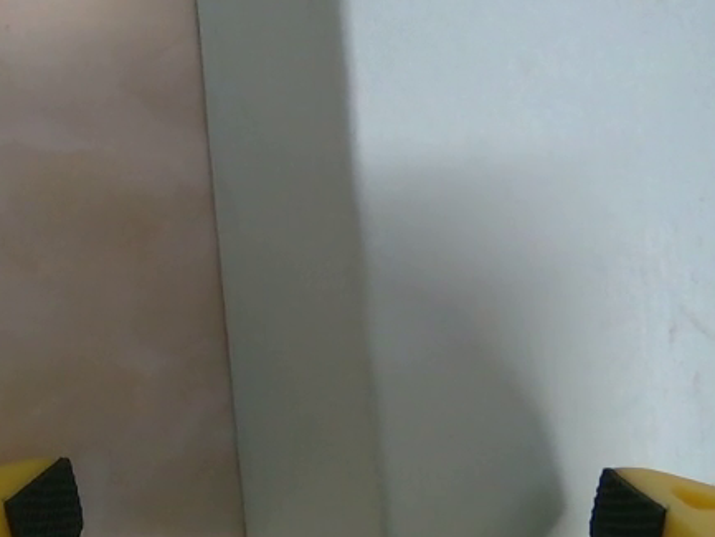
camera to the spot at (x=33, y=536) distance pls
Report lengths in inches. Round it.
3 inches
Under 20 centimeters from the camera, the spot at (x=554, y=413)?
yes
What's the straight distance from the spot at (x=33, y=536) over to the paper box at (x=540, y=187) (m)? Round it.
0.08 meters
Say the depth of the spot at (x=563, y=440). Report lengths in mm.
101 millimeters
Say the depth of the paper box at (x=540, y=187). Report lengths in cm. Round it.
10 centimeters
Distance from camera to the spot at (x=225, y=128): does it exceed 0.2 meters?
no
